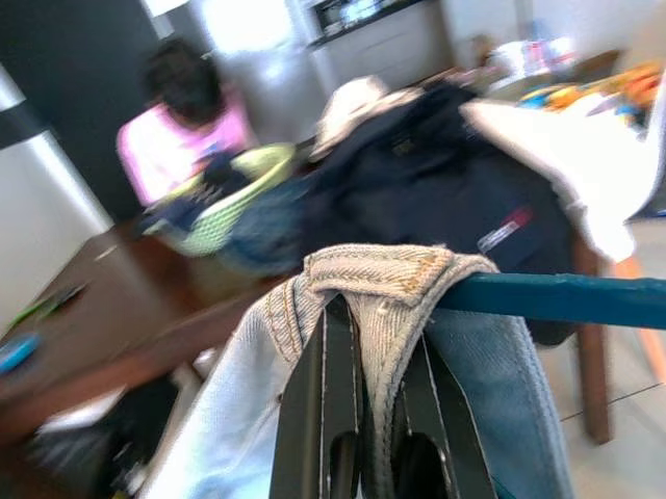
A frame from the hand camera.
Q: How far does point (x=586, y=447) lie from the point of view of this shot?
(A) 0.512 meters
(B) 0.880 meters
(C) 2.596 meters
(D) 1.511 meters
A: (B) 0.880 meters
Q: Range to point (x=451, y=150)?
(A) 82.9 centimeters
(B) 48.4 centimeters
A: (B) 48.4 centimeters
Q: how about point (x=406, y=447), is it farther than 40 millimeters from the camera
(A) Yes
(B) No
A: (A) Yes
